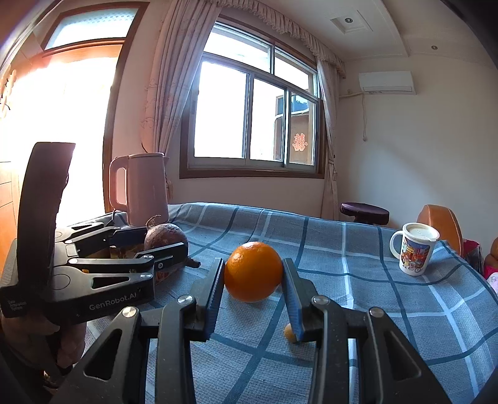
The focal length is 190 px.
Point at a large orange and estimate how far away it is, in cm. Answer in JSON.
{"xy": [253, 268], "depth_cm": 10.2}
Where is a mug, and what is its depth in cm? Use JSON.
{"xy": [414, 247], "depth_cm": 28.3}
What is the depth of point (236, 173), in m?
1.54
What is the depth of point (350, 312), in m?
0.07
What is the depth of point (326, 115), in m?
2.05
